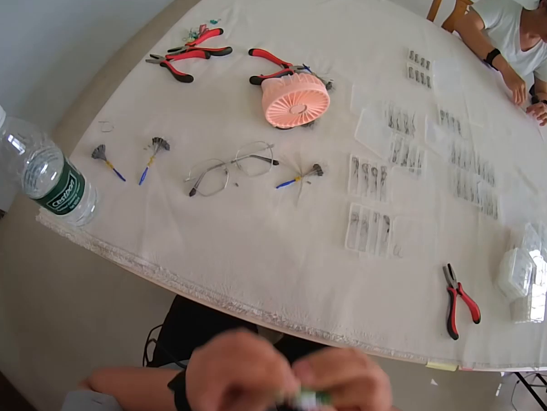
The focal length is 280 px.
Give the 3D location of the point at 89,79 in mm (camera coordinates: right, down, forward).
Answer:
(-1124, -785, 1310)

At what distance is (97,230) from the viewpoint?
1.043 ft

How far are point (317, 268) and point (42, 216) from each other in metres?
0.408

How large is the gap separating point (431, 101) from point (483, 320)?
1.473 ft

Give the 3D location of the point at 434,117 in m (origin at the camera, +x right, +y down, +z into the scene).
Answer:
(0.338, -0.183, 0.491)

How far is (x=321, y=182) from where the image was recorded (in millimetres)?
391

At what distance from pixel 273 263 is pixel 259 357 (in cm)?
20.8

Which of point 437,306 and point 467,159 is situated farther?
point 467,159

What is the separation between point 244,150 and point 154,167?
13.0 centimetres

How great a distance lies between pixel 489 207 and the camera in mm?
429

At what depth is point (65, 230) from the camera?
1.022 feet

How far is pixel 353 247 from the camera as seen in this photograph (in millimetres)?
366

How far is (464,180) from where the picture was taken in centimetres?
44.2

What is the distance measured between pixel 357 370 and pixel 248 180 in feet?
0.924

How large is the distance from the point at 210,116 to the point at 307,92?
0.532 feet

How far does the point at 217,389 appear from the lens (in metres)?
0.137

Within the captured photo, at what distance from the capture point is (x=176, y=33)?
47.6 centimetres

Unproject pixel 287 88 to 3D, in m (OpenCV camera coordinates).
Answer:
(0.018, -0.141, 0.315)

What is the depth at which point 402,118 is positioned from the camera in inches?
18.38

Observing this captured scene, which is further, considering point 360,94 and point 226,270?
point 360,94
